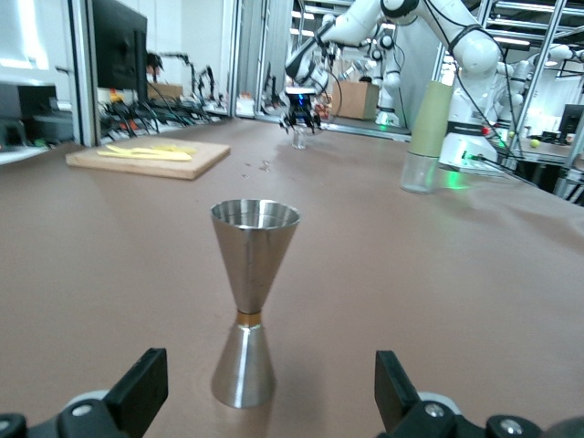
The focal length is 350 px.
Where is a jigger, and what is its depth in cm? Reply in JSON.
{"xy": [254, 228], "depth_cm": 16.9}
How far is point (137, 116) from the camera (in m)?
1.243
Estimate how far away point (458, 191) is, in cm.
86.8
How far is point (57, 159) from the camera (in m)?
0.680
